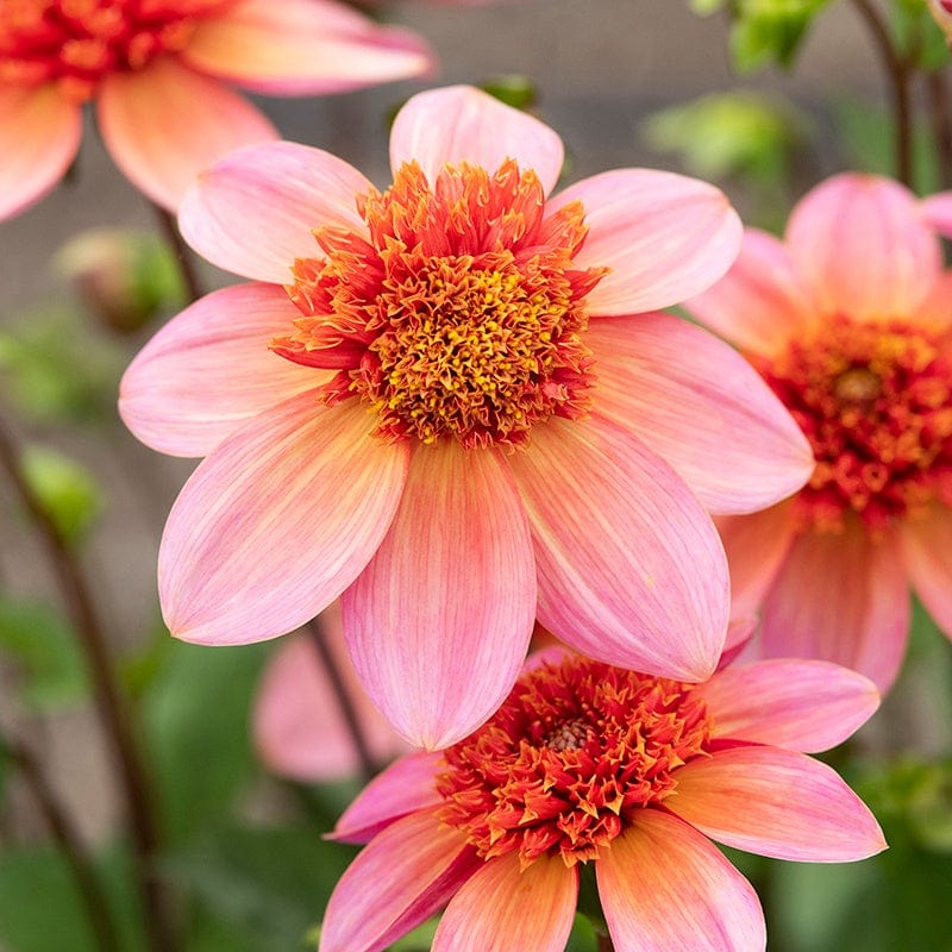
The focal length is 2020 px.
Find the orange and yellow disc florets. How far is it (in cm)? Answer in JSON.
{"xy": [451, 308], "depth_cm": 28.7}
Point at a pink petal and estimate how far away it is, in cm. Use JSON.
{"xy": [445, 599], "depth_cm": 28.2}
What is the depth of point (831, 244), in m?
0.367
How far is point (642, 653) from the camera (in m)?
0.278
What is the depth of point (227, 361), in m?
0.294
